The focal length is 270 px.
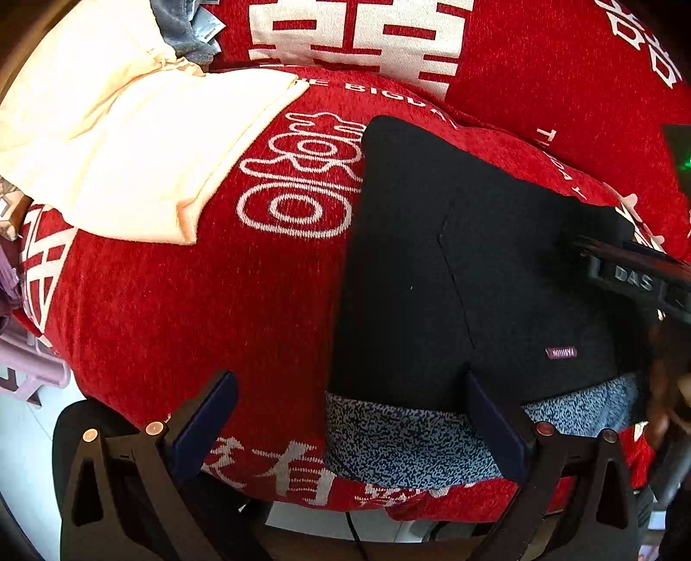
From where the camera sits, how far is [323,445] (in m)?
0.139

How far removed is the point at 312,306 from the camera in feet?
0.498

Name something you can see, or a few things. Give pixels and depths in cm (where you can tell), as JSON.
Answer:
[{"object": "red sofa seat", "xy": [181, 311], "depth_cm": 14.0}, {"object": "cream garment", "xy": [143, 143], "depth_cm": 17.3}, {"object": "grey cloth", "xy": [186, 26]}, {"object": "black pants", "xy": [467, 276], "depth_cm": 10.7}, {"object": "small label", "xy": [560, 352], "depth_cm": 9.9}]

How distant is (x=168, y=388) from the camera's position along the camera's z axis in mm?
129

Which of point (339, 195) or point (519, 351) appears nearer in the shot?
point (519, 351)

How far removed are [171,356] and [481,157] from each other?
15.37 inches

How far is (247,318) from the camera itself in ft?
0.475

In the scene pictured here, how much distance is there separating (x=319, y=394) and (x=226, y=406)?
5.8cm

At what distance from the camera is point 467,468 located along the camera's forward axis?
0.084 metres

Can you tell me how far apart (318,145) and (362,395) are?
19.9 centimetres

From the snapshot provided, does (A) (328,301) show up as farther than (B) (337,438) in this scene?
Yes

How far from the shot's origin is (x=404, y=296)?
104mm

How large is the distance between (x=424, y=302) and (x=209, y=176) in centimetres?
17.4

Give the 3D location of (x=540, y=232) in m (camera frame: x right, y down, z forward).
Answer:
(0.111, -0.035, 0.121)

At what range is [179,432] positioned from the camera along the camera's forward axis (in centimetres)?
6.3

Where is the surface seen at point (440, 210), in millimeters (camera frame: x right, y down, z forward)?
(44, -39, 118)

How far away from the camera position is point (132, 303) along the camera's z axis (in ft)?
0.447

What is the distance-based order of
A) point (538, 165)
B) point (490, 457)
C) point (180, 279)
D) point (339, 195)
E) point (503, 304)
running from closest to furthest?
point (490, 457) < point (503, 304) < point (180, 279) < point (339, 195) < point (538, 165)
